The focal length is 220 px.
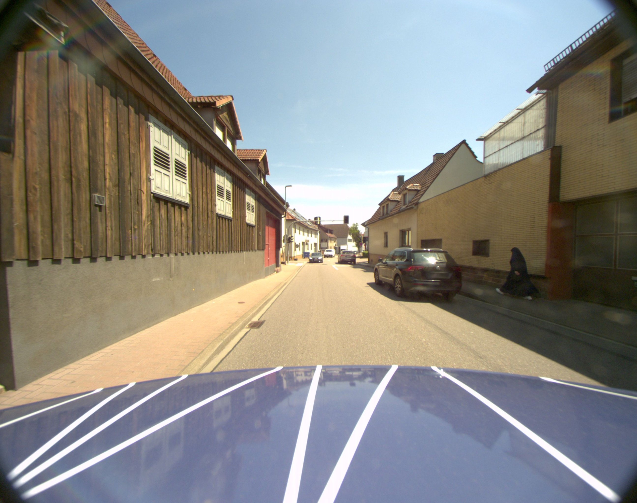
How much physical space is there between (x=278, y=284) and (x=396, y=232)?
11986mm

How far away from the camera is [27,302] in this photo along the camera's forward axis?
240cm

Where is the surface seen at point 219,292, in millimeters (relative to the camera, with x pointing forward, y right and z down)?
(6752, -3028, 1158)

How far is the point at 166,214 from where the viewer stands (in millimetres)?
4485

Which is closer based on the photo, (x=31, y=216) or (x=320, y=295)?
(x=31, y=216)

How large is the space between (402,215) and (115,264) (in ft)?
54.5

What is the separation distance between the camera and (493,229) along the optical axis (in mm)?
8411

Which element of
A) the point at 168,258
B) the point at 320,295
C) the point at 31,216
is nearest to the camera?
the point at 31,216

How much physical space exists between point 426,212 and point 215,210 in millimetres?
11898

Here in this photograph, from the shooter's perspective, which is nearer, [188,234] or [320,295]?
[188,234]

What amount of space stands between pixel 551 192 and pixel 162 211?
32.4 feet

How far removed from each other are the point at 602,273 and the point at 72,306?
10.7 metres

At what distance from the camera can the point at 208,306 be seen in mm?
6150

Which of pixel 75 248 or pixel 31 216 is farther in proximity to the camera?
pixel 75 248

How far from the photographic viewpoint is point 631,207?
5.14 meters

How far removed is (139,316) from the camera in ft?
12.6

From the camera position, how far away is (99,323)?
3.17 m

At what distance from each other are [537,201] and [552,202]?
0.39 meters

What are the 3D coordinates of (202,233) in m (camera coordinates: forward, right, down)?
(5.75, -3.02, -0.53)

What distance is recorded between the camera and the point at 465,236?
1001cm

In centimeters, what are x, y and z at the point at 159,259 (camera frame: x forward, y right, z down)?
(426, -305, 12)

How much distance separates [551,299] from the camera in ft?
21.0

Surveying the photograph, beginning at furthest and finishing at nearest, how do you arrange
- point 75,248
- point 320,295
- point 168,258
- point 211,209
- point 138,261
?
point 320,295, point 211,209, point 168,258, point 138,261, point 75,248
